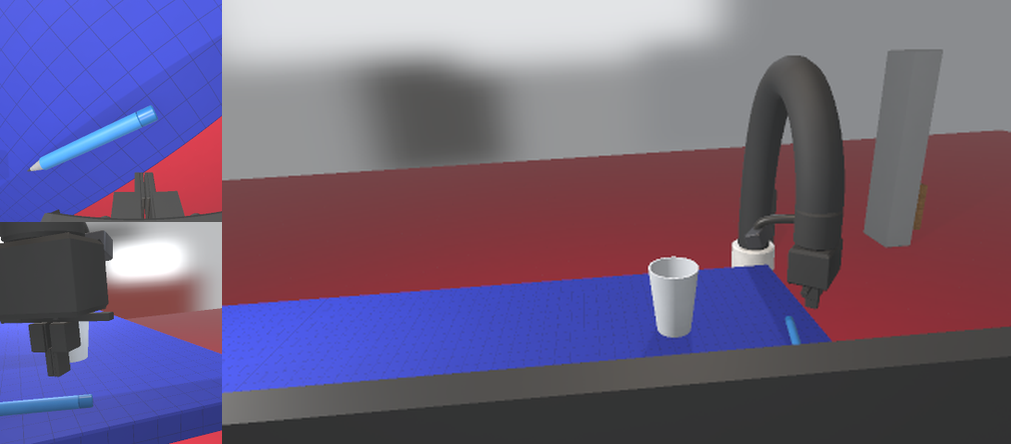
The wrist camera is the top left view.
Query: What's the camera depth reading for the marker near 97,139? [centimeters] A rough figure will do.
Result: 14 cm.
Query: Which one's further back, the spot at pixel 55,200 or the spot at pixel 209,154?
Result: The spot at pixel 209,154.
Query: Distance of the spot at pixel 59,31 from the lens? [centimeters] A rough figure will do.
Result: 13 cm.
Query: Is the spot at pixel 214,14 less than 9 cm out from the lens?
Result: No.
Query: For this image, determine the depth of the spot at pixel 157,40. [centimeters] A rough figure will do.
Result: 13 cm.
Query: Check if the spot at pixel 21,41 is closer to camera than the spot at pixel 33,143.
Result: Yes.
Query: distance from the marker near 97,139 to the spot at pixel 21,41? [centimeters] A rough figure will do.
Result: 10 cm.
